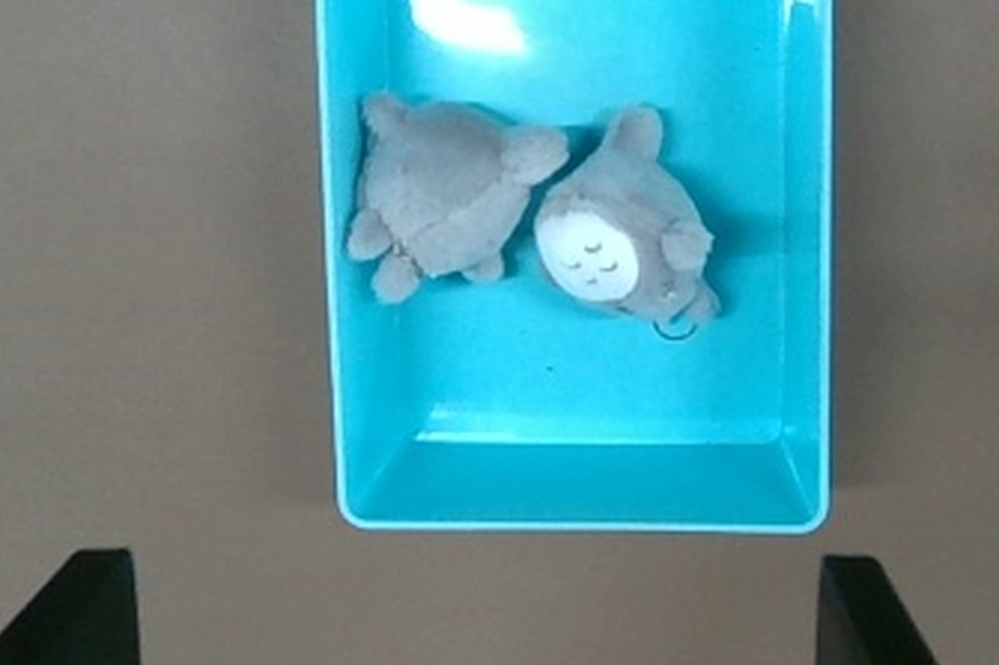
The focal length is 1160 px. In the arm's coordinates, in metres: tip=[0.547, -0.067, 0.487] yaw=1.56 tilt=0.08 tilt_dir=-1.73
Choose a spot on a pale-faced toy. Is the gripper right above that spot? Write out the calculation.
Pale-faced toy: at (624, 251)
Where the gripper would land: (597, 245)
Error right in the image ~ 0.014 m
Error up in the image ~ -0.003 m
Image right, in the arm's axes = (cos(yaw), sin(yaw)) = (cos(1.56), sin(1.56)) = (0.011, 1.000)
Image up, in the arm's axes = (-sin(yaw), cos(yaw)) = (-1.000, 0.011)
Move = error right * image right + error up * image up = 0.014 * (0.011, 1.000) + (-0.003) * (-1.000, 0.011) = (0.003, 0.014) m
Target = tip + move = (0.547, -0.067) + (0.003, 0.014) = (0.550, -0.053) m
Distance to move = sqrt(0.003**2 + 0.014**2) = 0.014 m
Lined up (within 0.02 m)? 0.014 < 0.02, so yes
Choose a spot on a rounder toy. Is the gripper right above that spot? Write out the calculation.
Rounder toy: at (442, 189)
Where the gripper would land: (597, 245)
Error right in the image ~ -0.077 m
Error up in the image ~ 0.029 m
Image right, in the arm's axes = (cos(yaw), sin(yaw)) = (cos(1.56), sin(1.56)) = (0.011, 1.000)
Image up, in the arm's axes = (-sin(yaw), cos(yaw)) = (-1.000, 0.011)
Move = error right * image right + error up * image up = -0.077 * (0.011, 1.000) + 0.029 * (-1.000, 0.011) = (-0.030, -0.077) m
Target = tip + move = (0.547, -0.067) + (-0.030, -0.077) = (0.517, -0.144) m
Distance to move = sqrt((-0.030)**2 + (-0.077)**2) = 0.083 m
Lined up (within 0.02 m)? 0.083 >= 0.02, so no
